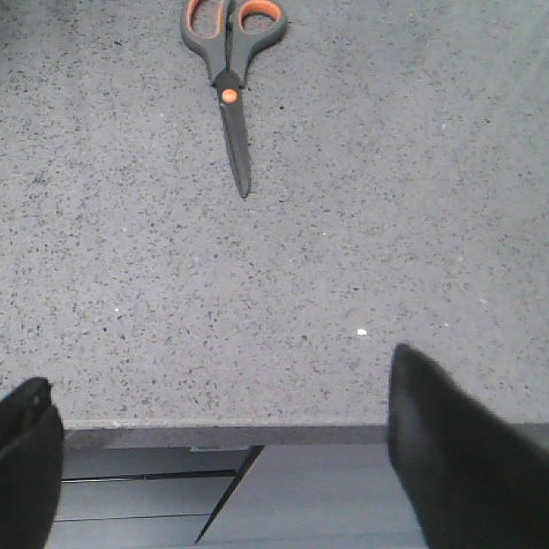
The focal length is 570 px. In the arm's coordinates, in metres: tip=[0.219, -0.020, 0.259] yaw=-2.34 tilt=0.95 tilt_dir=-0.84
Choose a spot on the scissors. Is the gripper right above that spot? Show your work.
Scissors: pixel (228, 50)
Where the gripper would land: (199, 533)
Gap right in the picture ~ 0.018 m
Gap up in the picture ~ 0.312 m
Picture right, in the arm's axes = (cos(yaw), sin(yaw)) = (cos(-2.34), sin(-2.34)) = (-0.696, -0.718)
Picture up, in the arm's axes = (-sin(yaw), cos(yaw)) = (0.718, -0.696)
Move = gap right * picture right + gap up * picture up = 0.018 * (-0.696, -0.718) + 0.312 * (0.718, -0.696) = (0.211, -0.230) m
Goal = tip + move = (0.219, -0.020) + (0.211, -0.230) = (0.430, -0.250) m
Distance to move = sqrt(0.211**2 + (-0.230)**2) = 0.312 m
Lined up (within 0.02 m)? 0.312 >= 0.02, so no
